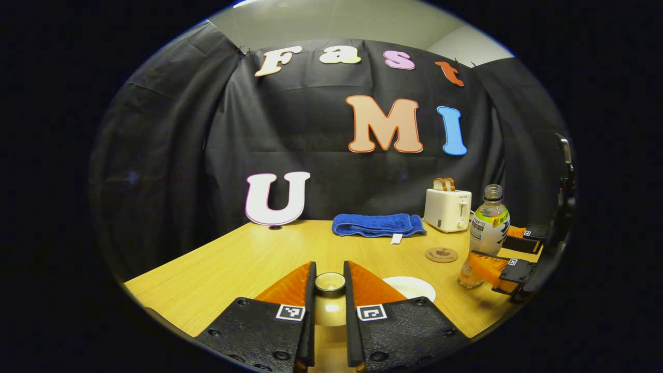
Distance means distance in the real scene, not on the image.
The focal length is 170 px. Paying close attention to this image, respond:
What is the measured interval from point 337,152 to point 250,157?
0.462 meters

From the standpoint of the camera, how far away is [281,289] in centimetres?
8.5

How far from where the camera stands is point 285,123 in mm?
788

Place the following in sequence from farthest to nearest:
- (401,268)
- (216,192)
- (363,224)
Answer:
1. (216,192)
2. (363,224)
3. (401,268)

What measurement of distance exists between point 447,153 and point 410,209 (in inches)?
15.76

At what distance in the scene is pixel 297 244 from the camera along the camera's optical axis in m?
0.469

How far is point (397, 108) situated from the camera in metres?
0.686

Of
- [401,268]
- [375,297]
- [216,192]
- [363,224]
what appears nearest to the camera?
[375,297]

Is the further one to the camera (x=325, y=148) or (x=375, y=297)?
(x=325, y=148)

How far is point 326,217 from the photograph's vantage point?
33.43 inches

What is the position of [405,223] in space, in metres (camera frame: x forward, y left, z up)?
(0.606, -0.293, -0.156)

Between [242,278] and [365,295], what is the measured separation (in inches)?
11.10

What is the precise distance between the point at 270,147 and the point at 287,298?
0.856m

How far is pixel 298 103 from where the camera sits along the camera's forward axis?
753 mm

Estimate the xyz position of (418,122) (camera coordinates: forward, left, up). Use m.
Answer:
(0.698, -0.438, 0.388)

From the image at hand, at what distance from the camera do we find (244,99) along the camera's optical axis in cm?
75.8

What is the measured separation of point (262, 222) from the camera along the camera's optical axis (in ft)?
2.152

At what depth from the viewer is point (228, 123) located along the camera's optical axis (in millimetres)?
722

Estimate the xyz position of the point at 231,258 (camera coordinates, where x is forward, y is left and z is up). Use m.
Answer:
(0.317, 0.244, -0.191)

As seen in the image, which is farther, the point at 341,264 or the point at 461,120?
the point at 461,120

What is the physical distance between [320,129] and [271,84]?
480 mm

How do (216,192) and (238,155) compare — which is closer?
(216,192)

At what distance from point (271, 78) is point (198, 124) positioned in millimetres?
536
